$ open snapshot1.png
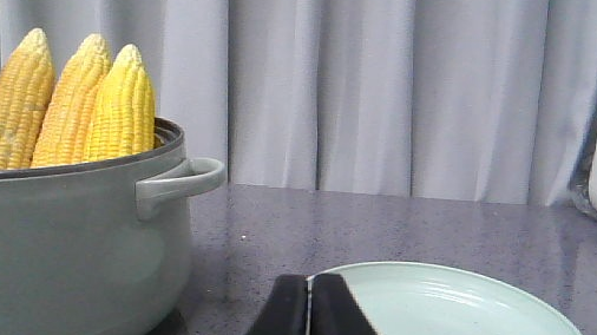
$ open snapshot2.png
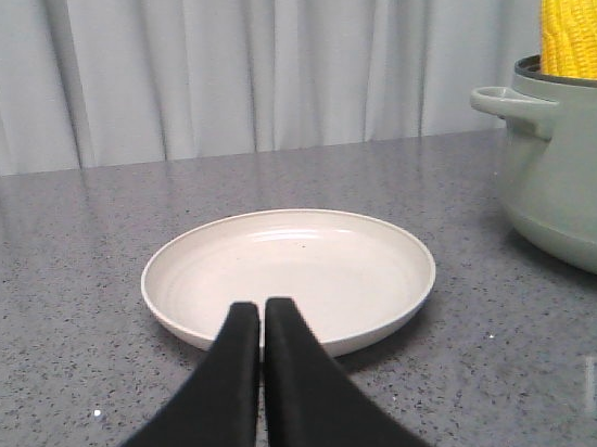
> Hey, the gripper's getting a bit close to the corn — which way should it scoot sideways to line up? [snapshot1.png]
Left
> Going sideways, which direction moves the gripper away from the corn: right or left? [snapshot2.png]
Left
